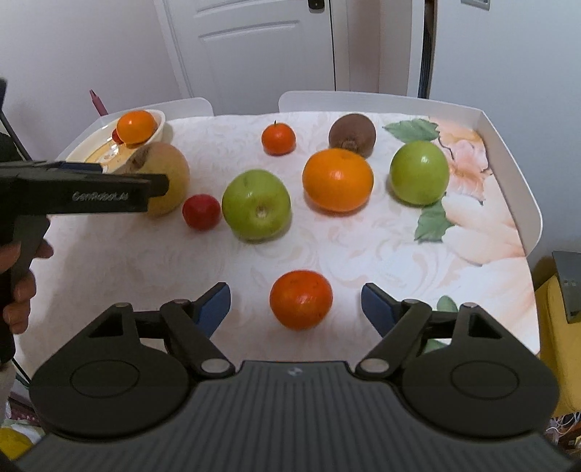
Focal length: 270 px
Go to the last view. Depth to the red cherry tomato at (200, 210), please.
Its depth is about 0.216 m.

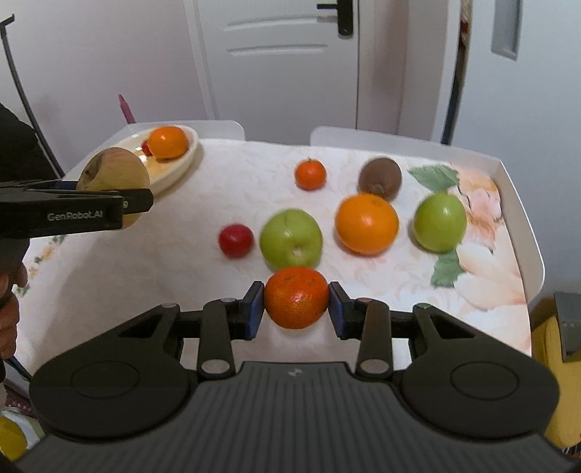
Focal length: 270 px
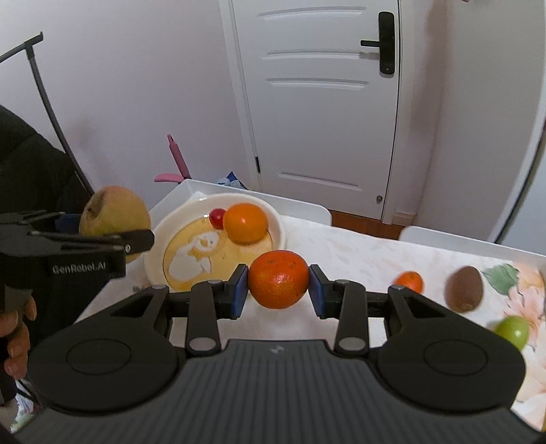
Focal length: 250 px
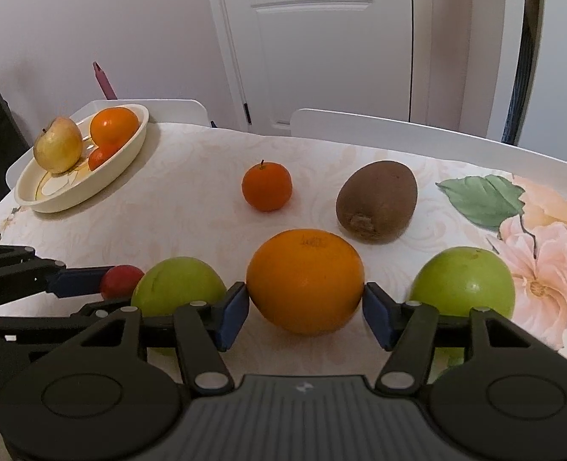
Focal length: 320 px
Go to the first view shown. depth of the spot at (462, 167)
Depth: 0.249 m.

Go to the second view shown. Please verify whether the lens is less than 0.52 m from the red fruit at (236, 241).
Yes.

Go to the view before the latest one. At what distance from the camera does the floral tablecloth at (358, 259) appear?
Roughly 0.317 m.

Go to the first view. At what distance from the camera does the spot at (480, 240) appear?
Looks like 0.187 m.

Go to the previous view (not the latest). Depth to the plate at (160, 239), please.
0.353 m.

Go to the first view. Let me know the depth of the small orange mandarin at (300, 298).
About 0.147 m from the camera.

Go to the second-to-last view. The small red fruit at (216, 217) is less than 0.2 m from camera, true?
No.

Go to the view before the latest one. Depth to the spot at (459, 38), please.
It's 0.471 m away.

